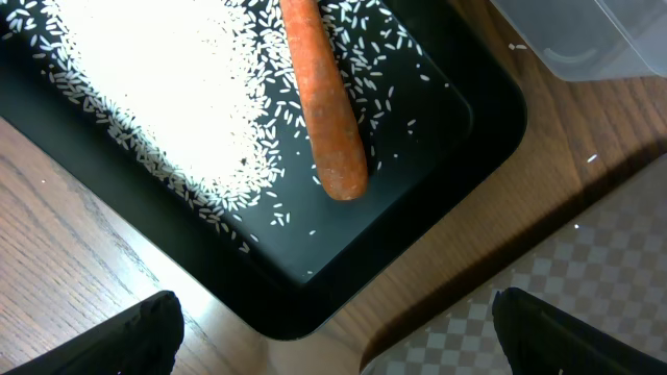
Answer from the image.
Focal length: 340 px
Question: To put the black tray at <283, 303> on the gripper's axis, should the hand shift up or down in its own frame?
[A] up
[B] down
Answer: B

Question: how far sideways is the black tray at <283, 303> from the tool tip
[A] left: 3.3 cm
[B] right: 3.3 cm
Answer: A

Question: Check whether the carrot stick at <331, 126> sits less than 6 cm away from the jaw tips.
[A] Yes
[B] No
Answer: B

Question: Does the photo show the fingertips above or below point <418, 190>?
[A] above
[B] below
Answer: B

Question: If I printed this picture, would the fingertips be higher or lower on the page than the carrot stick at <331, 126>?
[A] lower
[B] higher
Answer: A

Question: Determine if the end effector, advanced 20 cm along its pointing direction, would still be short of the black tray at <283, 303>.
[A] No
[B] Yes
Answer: A

